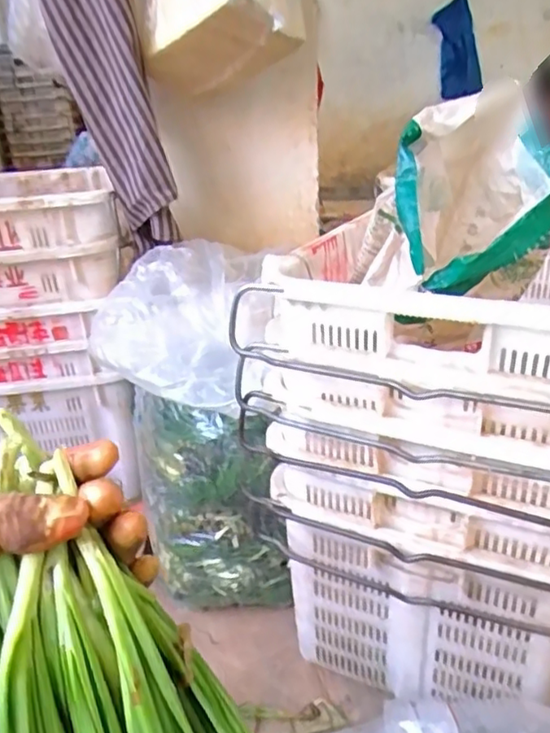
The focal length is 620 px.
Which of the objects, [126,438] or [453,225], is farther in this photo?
[126,438]

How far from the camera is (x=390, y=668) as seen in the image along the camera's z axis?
0.933 meters

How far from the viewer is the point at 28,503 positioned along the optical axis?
25.7cm

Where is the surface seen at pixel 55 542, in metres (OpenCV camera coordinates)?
(-0.092, 0.074, 0.259)

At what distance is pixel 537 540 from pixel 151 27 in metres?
0.979

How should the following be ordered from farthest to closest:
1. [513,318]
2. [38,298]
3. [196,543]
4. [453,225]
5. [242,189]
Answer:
[242,189], [38,298], [196,543], [453,225], [513,318]

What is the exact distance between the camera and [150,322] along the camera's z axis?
1.059 meters

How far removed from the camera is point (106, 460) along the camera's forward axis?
0.293 meters

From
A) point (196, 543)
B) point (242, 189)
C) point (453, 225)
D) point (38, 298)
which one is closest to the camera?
point (453, 225)

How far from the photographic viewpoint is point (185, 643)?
0.271m

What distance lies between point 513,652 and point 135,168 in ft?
3.123

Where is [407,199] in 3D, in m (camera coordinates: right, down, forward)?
(0.155, -0.196, 0.730)

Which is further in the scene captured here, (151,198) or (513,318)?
(151,198)

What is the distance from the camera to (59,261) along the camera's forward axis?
3.840 ft

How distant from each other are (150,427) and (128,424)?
0.251 m

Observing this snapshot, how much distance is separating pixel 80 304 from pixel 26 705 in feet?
3.371

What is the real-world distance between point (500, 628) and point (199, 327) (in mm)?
647

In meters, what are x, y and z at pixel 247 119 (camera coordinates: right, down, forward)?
(-0.056, -0.503, 1.262)

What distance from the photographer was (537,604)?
30.25 inches

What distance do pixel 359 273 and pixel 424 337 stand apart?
144 millimetres

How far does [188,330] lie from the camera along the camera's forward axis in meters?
1.064

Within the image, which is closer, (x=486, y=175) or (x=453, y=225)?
(x=486, y=175)

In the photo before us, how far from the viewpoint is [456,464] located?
0.710 metres
